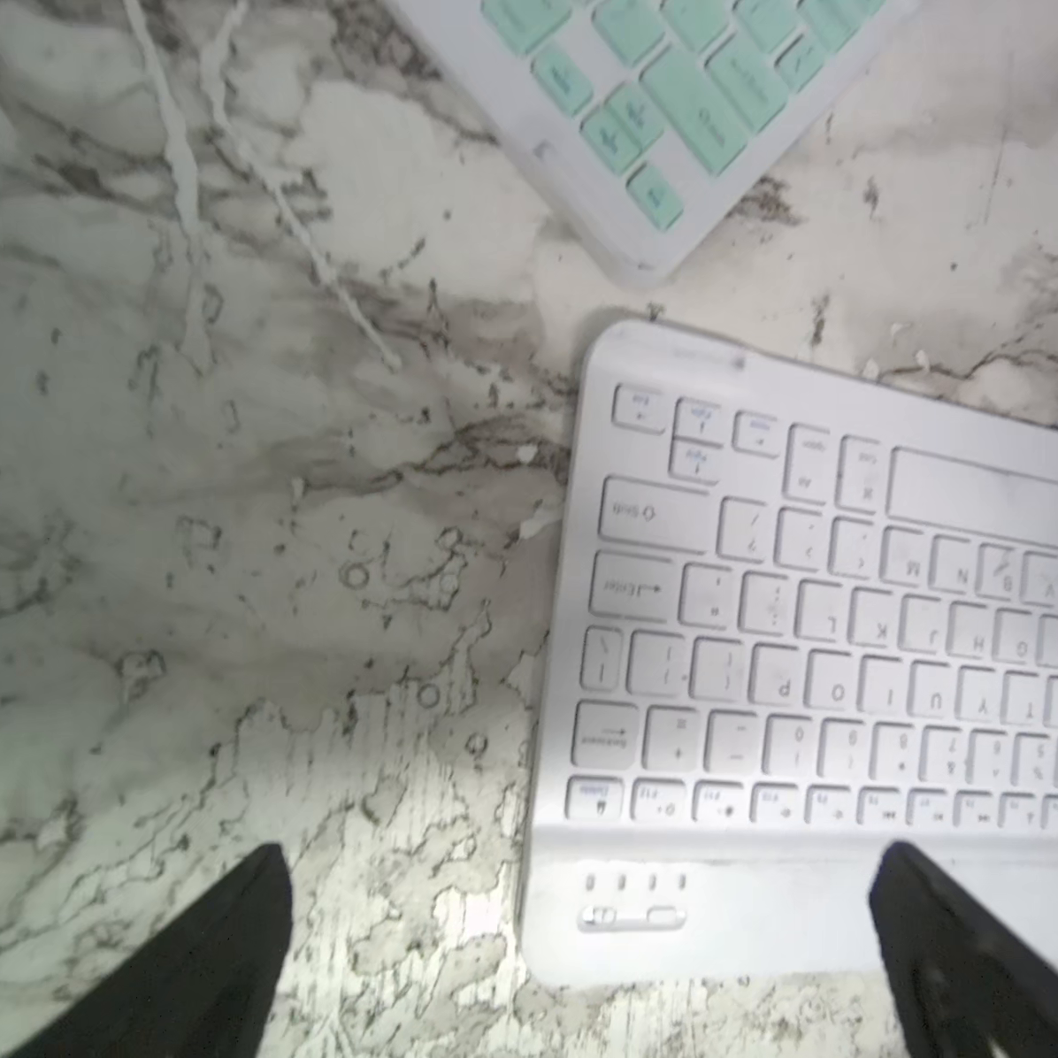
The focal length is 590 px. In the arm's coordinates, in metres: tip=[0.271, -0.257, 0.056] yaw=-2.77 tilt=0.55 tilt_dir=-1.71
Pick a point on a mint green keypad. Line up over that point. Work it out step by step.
Mint green keypad: pixel (633, 34)
Where the gripper would land: (513, 763)
Offset right in the image ~ 0.030 m
Offset up in the image ~ 0.169 m
Image right, in the arm's axes = (cos(yaw), sin(yaw)) = (cos(-2.77), sin(-2.77)) = (-0.932, -0.363)
Image up, in the arm's axes = (-sin(yaw), cos(yaw)) = (0.363, -0.932)
Move = offset right * image right + offset up * image up = 0.030 * (-0.932, -0.363) + 0.169 * (0.363, -0.932) = (0.033, -0.168) m
New position = tip + move = (0.271, -0.257) + (0.033, -0.168) = (0.304, -0.425) m
Length of the move = sqrt(0.033**2 + (-0.168)**2) = 0.171 m
Lined up already (within 0.02 m)? 0.171 >= 0.02, so no
